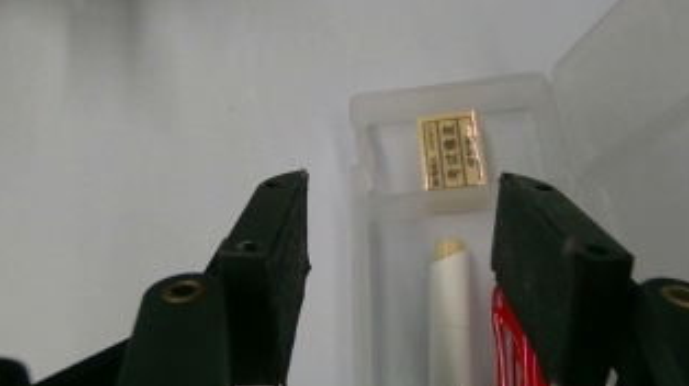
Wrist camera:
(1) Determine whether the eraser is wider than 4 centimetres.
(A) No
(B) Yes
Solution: (A) No
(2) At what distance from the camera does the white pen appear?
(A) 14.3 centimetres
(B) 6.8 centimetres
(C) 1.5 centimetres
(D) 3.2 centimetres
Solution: (A) 14.3 centimetres
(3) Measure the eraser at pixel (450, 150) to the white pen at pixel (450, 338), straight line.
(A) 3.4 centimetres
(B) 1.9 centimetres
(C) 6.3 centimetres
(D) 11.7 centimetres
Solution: (C) 6.3 centimetres
